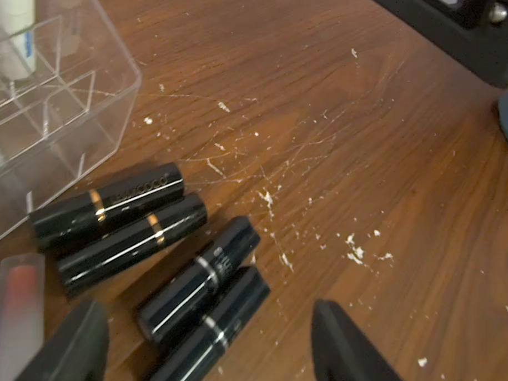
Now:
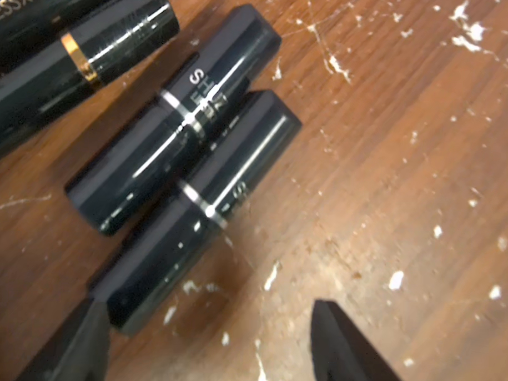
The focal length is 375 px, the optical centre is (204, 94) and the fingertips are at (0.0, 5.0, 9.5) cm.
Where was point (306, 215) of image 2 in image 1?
[269, 358]
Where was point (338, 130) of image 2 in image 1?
[286, 301]
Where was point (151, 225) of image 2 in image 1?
[183, 344]
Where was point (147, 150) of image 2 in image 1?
[187, 291]
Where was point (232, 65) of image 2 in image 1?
[237, 247]
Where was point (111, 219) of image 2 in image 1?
[162, 333]
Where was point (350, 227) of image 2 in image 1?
[294, 371]
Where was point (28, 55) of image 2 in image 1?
[125, 224]
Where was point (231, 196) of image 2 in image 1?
[232, 328]
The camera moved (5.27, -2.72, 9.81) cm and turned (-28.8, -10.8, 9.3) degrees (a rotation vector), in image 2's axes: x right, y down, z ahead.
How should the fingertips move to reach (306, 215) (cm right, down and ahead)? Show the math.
Same point in image 1: (269, 358)
Lens distortion: small, but non-square pixels can throw off triangulation
Estimated depth ≈ 12.9 cm
Right of the camera ≈ 3.5 cm
Down from the camera ≈ 3.9 cm
From the fingertips = (right, down, depth) − fingertips = (3.5, 3.9, 12.9) − (0.0, 5.0, 9.5) = (3.5, -1.1, 3.4) cm
Would the fingertips close on that exact spot? no
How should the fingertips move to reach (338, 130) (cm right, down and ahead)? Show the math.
Same point in image 1: (286, 301)
Lens distortion: small, but non-square pixels can throw off triangulation
Estimated depth ≈ 13.5 cm
Right of the camera = (x − centre x) × depth ÷ focal length = (338 − 204) × 13.5 ÷ 375 = 4.8 cm
Down from the camera = (y − centre y) × depth ÷ focal length = (130 − 94) × 13.5 ÷ 375 = 1.3 cm
From the fingertips = (right, down, depth) − fingertips = (4.8, 1.3, 13.5) − (0.0, 5.0, 9.5) = (4.8, -3.7, 4.0) cm
Would the fingertips close on that exact spot? no
